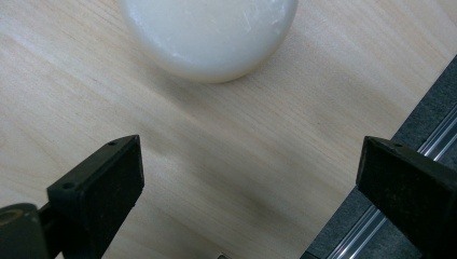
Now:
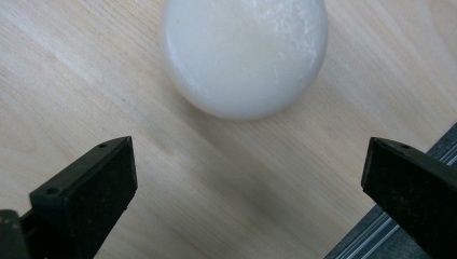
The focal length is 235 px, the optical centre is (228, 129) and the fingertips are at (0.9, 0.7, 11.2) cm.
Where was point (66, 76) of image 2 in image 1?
[29, 60]
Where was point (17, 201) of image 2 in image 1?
out of view
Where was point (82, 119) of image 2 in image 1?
[53, 105]
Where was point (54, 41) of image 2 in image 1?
[10, 23]
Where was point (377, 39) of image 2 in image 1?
out of view
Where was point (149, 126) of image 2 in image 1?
[125, 106]
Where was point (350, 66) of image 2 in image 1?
[329, 18]
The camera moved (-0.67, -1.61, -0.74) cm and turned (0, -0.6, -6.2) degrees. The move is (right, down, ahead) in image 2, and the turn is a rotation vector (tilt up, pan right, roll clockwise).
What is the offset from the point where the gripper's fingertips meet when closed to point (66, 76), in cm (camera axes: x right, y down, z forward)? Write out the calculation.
Match in image 1: (29, 60)
Lens distortion: small
With the camera's turn undone = (29, 60) rotated by (0, 0.6, 6.2) degrees = (42, 40)
Disparity in y = 40 - 76 = -36 px
Pixels from centre = 40 - 129 = -89 px
Depth = (focal length * move down - pixels from centre * move ahead) / disparity = (235 * (-1.61) - (-89) * (-0.74)) / (-36) = (-378.35 - 65.86) / (-36) = -444.21 / (-36) = 12.3 cm
Right of the camera = (x - centre x) * depth / focal length = (66 - 228) * 12.3 / 235 = -8.5 cm
Down from the camera = (y - centre y) * depth / focal length = (76 - 129) * 12.3 / 235 = -2.8 cm
From the fingertips = (right, down, depth) - fingertips = (-8.5, -2.8, 12.3) - (0.9, 0.7, 11.2) = (-9.4, -3.5, 1.1) cm
Between the fingers? no
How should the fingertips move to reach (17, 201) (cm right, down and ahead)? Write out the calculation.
Match in image 1: out of view, so can't triangulate
Estimated depth ~ 13.3 cm
Right of the camera = (x - centre x) * depth / focal length = (17 - 228) * 13.3 / 235 = -11.9 cm
Down from the camera = (y - centre y) * depth / focal length = (201 - 129) * 13.3 / 235 = 4.1 cm
From the fingertips = (right, down, depth) - fingertips = (-11.9, 4.1, 13.3) - (0.9, 0.7, 11.2) = (-12.8, 3.4, 2.1) cm
Between the fingers? no
